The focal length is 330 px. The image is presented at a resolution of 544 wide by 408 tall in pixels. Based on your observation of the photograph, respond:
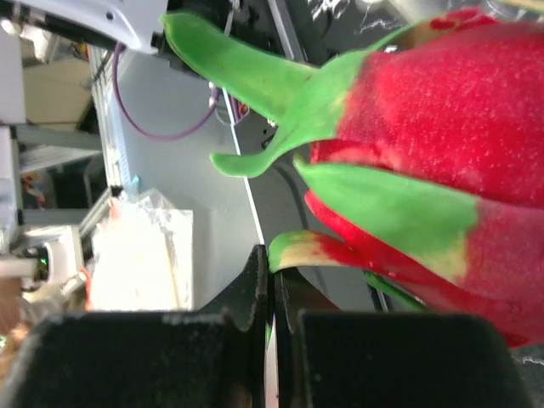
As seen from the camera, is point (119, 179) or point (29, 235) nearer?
point (119, 179)

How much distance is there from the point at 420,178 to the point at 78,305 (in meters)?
0.907

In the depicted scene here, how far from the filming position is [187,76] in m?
0.543

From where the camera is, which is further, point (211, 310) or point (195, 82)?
point (195, 82)

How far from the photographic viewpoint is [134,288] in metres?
0.519

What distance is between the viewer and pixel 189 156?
539 millimetres

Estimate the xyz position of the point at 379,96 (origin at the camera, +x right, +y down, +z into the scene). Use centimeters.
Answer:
(3.0, -3.2, 9.4)

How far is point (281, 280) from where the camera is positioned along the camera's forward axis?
9.9cm

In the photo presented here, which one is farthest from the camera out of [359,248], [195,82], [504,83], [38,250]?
[38,250]

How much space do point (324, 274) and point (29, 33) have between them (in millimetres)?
1276

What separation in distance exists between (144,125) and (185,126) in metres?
0.154

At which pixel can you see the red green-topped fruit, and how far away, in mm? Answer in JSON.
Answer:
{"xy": [442, 110], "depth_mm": 85}

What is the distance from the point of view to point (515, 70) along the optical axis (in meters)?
0.077

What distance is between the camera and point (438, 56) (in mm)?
88

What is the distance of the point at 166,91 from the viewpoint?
59.2cm

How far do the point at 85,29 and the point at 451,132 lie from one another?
78.0cm

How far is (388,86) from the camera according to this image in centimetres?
9.3

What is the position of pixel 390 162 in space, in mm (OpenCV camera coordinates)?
(32, -13, 93)
